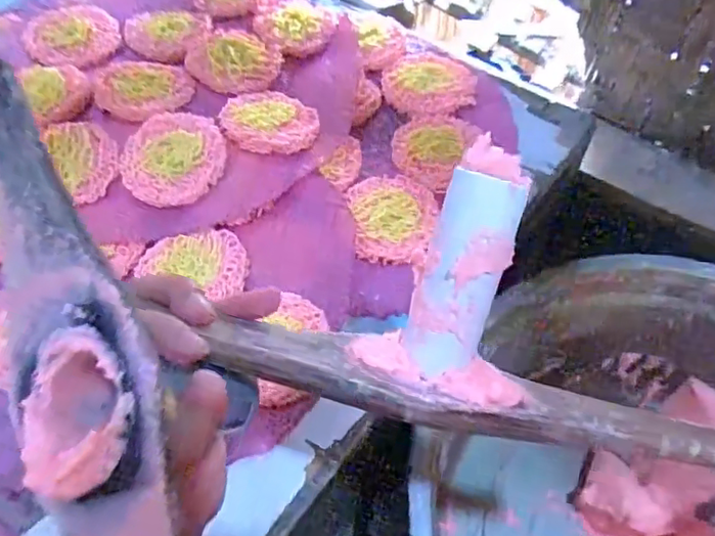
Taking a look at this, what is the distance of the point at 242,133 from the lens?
47.9cm

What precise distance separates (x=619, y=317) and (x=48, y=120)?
20.83 inches

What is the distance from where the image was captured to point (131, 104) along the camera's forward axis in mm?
489

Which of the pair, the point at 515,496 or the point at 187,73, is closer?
the point at 187,73

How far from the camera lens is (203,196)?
1.516 feet

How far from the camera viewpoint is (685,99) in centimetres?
69.6

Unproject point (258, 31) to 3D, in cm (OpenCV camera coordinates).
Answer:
(-9.1, -21.6, 57.2)

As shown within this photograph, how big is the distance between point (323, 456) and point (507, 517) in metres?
0.29

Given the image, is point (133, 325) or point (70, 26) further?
point (70, 26)

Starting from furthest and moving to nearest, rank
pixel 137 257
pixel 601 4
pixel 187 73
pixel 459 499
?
pixel 601 4, pixel 459 499, pixel 187 73, pixel 137 257

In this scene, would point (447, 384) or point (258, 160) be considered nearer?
point (447, 384)

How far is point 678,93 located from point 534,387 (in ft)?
1.85

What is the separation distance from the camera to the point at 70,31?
1.813 feet

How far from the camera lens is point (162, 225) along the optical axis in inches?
17.90

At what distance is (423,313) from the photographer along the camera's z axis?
10.08 inches

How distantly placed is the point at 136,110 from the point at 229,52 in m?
0.11

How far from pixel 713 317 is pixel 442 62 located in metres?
0.34

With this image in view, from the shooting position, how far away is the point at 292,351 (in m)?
0.25

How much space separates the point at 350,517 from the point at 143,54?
0.45 m

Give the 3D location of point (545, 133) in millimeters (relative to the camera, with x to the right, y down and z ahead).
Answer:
(162, -115, 542)

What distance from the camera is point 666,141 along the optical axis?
0.73 meters

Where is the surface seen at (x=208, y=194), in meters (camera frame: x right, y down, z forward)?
(-0.112, -0.055, 0.463)

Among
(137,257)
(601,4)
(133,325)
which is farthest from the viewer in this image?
(601,4)
